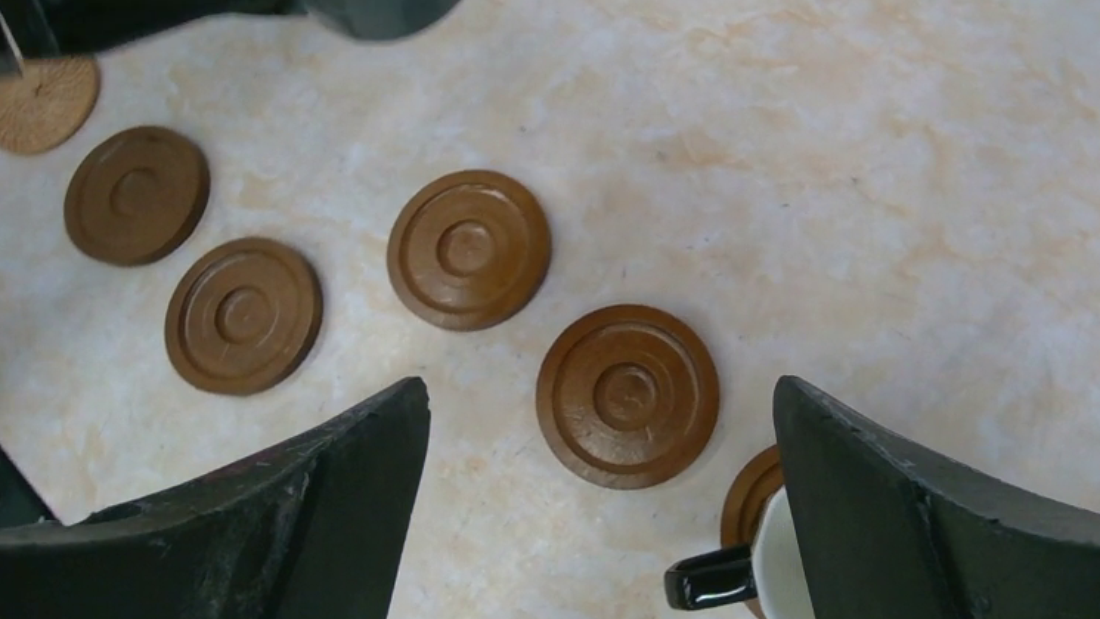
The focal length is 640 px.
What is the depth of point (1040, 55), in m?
0.412
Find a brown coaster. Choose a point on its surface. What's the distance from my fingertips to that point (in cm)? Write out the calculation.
Where the fingertips would meet: at (600, 388), depth ~ 14.9 cm
Brown coaster: at (628, 398), depth ~ 38.2 cm
Ahead = object depth - fingertip depth = 38.2 - 14.9 = 23.3 cm
Right of the fingertips ~ 1.0 cm
Down from the fingertips ~ 3.8 cm
Straight-line distance = sqrt(ahead**2 + right**2 + down**2) = sqrt(23.3**2 + 1.0**2 + 3.8**2) = 23.6 cm
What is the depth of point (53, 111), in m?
0.501
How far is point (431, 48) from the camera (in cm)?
47.5
